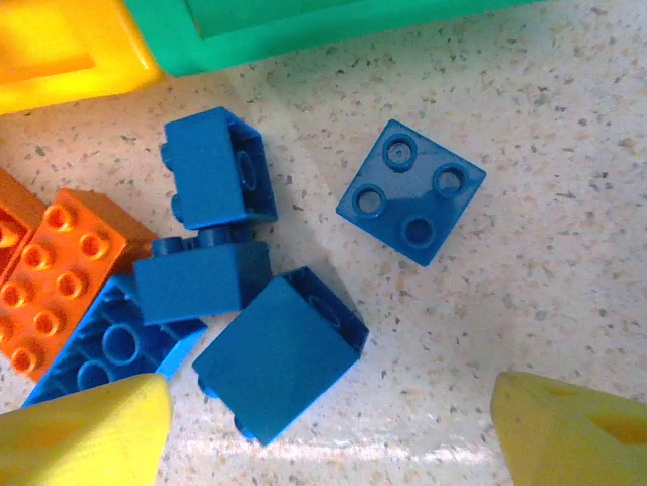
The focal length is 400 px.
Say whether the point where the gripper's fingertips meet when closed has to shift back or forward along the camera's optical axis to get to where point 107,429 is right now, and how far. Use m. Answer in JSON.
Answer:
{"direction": "back", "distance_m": 0.024}

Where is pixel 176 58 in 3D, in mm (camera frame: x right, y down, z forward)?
(-41, -52, 107)

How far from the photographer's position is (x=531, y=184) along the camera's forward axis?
12.4 centimetres

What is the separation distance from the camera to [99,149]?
152 millimetres

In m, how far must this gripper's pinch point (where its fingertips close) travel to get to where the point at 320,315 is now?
0.02

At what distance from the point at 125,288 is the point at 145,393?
0.05m

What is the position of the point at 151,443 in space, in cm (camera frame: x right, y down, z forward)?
(-3.8, 4.3, 8.5)

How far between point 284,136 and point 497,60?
7.3 cm

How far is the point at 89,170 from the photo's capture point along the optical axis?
153 millimetres

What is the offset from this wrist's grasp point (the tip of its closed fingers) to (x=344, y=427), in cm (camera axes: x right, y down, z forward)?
(0.5, 2.8, 4.4)

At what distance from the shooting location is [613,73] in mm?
119

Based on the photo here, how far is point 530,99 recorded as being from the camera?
0.12 meters

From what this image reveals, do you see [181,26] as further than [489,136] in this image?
No

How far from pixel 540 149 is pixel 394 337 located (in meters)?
0.08

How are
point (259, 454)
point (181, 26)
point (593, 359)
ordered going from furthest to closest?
1. point (259, 454)
2. point (593, 359)
3. point (181, 26)

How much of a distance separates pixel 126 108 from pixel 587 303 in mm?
174

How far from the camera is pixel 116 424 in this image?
72 mm

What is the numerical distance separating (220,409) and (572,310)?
0.12 m

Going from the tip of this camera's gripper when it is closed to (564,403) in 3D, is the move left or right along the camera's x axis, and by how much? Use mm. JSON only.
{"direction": "right", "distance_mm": 43}

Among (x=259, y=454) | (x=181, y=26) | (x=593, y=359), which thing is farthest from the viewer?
(x=259, y=454)

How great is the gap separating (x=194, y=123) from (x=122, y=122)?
5.8 cm

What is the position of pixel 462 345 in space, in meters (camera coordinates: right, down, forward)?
(0.045, 0.032, 0.129)

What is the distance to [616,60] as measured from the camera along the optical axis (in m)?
0.12

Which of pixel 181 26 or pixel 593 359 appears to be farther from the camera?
pixel 593 359

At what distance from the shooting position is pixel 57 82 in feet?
0.38

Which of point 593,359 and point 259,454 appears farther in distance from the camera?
point 259,454

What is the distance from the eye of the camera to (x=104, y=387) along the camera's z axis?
0.08m
